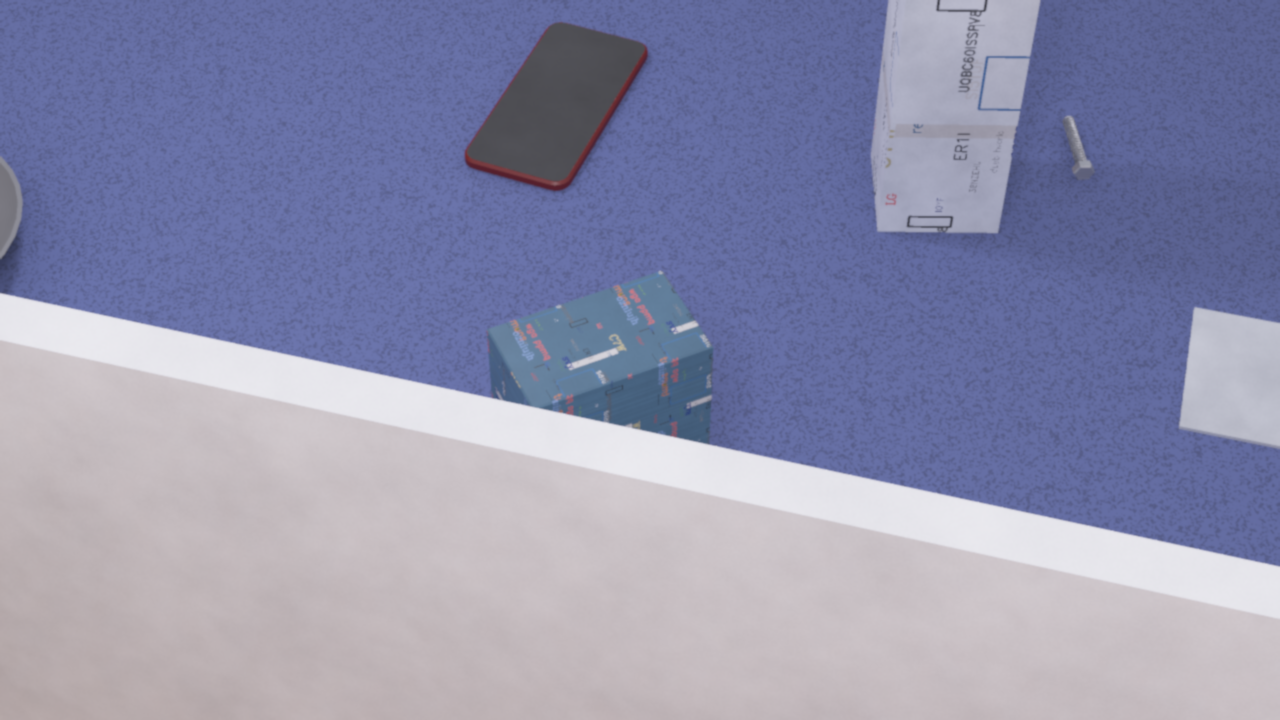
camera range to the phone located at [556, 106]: 4.6 feet.
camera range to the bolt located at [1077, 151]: 4.5 feet.
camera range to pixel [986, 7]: 3.9 feet.
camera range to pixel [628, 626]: 2.4 feet.
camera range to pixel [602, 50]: 4.7 feet.
